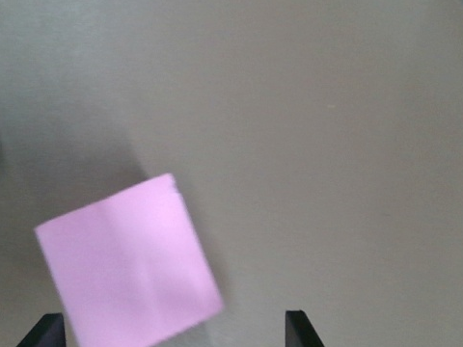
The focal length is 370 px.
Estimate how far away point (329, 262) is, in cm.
23.4
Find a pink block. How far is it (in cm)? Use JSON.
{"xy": [133, 278], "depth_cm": 15.0}
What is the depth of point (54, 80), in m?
0.216
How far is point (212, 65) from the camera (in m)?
0.239
